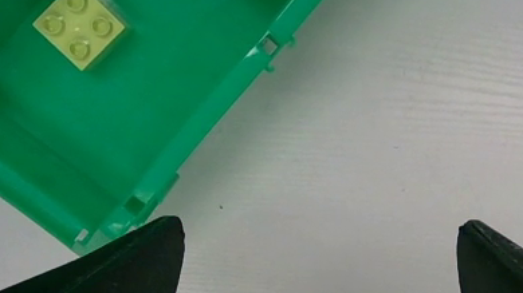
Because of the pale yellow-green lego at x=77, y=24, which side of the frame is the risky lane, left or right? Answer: Left.
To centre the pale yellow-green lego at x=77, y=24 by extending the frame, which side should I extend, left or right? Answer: Left.
